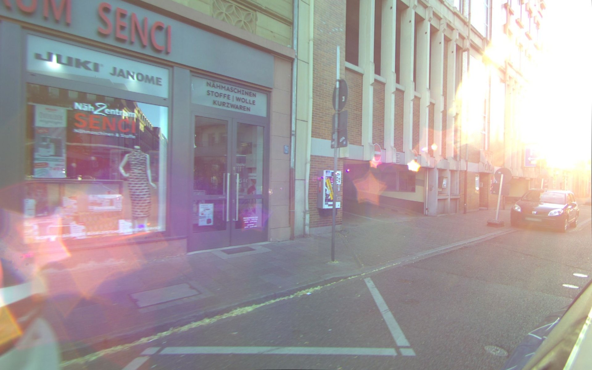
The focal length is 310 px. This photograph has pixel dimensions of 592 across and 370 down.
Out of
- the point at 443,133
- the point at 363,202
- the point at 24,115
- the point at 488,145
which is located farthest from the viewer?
the point at 488,145

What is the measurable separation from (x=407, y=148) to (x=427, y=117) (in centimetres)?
187

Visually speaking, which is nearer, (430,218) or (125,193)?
(125,193)

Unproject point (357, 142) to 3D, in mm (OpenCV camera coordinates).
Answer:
(2128, -1206, 9909)

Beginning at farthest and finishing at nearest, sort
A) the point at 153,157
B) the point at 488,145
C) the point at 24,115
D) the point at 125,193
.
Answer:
the point at 488,145
the point at 153,157
the point at 125,193
the point at 24,115

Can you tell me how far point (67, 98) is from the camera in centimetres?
716

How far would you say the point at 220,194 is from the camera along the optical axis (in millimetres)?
6524

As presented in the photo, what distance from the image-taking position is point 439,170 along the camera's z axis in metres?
13.5

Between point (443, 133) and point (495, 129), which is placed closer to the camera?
point (443, 133)

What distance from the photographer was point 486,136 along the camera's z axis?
17651 mm

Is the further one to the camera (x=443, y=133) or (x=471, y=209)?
(x=471, y=209)

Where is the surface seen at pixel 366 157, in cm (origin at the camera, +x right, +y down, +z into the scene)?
(242, -74, 994)

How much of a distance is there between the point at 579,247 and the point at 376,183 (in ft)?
29.2

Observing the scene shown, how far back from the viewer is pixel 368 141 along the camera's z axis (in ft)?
32.5

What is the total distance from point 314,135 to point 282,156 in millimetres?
1309

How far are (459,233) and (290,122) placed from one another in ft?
20.9

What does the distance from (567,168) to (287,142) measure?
41695 millimetres

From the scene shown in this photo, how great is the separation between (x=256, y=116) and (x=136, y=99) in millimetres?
2548

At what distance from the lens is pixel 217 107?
6519mm

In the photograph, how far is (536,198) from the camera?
13180 mm

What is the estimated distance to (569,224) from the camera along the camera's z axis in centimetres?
1101

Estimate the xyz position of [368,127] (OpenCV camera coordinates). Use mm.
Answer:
(2483, -1669, 9874)

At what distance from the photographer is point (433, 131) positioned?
13.4 metres
